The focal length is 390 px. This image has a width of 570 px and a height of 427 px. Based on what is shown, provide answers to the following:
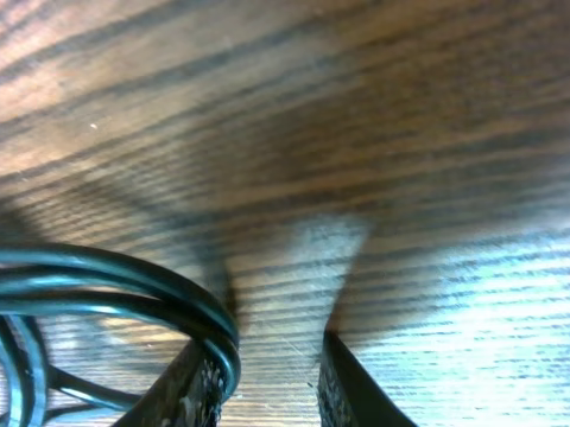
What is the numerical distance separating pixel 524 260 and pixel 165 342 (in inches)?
3.67

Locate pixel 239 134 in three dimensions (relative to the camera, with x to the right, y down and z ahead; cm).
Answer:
(-0.9, -1.5, 7.3)

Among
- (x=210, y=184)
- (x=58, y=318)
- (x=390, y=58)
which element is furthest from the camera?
(x=58, y=318)

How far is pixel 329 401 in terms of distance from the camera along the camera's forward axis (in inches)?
3.24

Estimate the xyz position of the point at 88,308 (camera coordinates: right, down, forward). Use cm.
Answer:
(-4.3, 2.1, 8.4)

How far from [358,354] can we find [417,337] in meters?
0.016

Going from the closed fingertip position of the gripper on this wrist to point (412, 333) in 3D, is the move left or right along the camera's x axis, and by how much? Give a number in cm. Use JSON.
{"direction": "right", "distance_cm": 3.1}

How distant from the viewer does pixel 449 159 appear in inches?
2.62

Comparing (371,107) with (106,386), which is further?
(106,386)

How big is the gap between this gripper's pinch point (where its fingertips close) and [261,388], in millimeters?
27

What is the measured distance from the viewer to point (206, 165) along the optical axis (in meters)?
0.078

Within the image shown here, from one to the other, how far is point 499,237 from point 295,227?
0.128 feet

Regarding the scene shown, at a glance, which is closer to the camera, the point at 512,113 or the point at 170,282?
the point at 512,113

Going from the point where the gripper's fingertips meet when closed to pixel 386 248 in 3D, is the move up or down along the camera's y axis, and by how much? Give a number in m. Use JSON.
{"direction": "up", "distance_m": 0.027}

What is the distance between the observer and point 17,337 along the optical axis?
0.394ft

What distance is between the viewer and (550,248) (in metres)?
0.071

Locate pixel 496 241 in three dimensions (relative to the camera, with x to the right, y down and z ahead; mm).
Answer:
(40, 5, 73)

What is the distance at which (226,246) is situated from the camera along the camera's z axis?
0.088 metres

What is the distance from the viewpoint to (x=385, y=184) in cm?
7.2

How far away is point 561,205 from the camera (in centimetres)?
6.7

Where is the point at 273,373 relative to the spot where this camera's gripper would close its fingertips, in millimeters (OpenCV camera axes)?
(-2, 11, 14)

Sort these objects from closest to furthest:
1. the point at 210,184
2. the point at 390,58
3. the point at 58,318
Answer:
the point at 390,58 < the point at 210,184 < the point at 58,318

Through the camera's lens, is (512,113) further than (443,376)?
No

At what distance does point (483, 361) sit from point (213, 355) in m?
0.062

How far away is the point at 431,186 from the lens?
2.75 inches

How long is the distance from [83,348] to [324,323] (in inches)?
3.23

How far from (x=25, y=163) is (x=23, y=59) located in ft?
0.082
